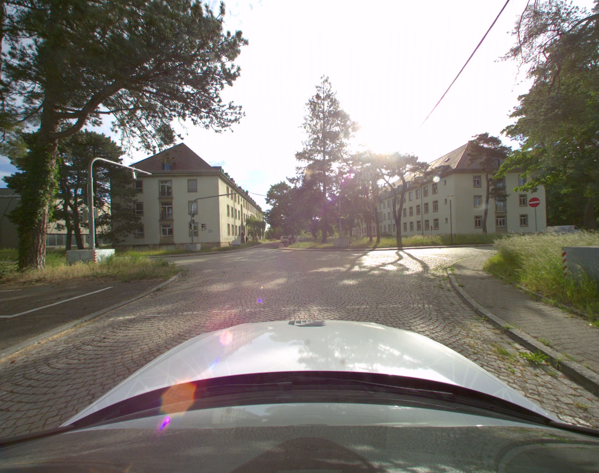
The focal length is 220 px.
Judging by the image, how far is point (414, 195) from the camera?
51.5 meters

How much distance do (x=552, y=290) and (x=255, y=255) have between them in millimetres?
17989

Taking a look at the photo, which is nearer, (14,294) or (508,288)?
(508,288)

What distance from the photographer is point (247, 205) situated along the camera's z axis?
60.6m

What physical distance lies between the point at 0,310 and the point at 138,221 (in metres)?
33.2

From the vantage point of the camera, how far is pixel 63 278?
8.27 metres

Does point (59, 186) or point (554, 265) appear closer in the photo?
point (554, 265)

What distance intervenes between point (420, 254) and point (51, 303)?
18467 millimetres

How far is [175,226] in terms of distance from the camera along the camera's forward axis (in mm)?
35654

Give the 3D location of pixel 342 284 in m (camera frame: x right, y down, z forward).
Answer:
(1.20, 1.50, 6.88)

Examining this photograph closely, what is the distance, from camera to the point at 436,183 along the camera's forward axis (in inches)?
1722

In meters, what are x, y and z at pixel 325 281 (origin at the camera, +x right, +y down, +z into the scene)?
(0.74, 1.53, 7.55)

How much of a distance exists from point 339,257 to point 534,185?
1465 cm

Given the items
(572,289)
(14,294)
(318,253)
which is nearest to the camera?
(572,289)

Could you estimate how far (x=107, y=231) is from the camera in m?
29.4

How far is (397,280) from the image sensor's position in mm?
7402

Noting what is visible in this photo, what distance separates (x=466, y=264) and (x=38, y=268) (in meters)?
18.7

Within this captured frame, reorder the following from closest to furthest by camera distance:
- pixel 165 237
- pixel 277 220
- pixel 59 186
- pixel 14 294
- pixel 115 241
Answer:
pixel 14 294
pixel 59 186
pixel 115 241
pixel 165 237
pixel 277 220

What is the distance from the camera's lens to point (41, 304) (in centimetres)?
548

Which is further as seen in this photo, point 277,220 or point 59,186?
point 277,220

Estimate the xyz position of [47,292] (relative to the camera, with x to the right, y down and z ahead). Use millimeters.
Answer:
(-7514, 1666, 6586)

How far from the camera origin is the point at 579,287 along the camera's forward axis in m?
4.16

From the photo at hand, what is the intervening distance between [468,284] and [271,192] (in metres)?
43.5
